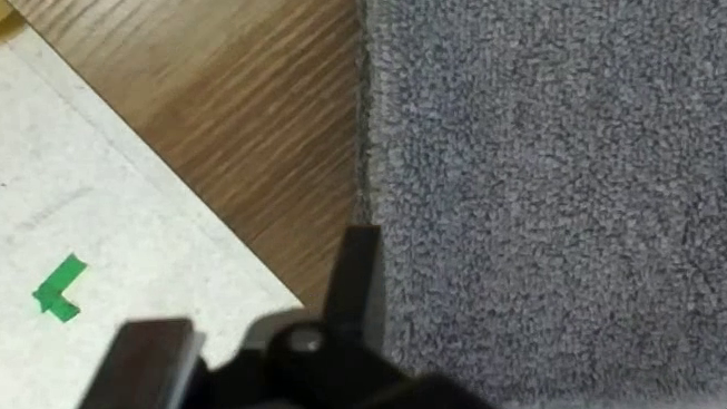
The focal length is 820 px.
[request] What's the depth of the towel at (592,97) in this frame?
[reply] about 25 centimetres
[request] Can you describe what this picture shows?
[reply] A dark gripper hovers over a wood-grain surface partly covered by a grey, looped-fabric cloth on the right and a white board or sheet with green tape on the left.
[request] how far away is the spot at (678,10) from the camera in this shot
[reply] about 24 centimetres
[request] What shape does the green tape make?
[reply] An L shape, like a corner.
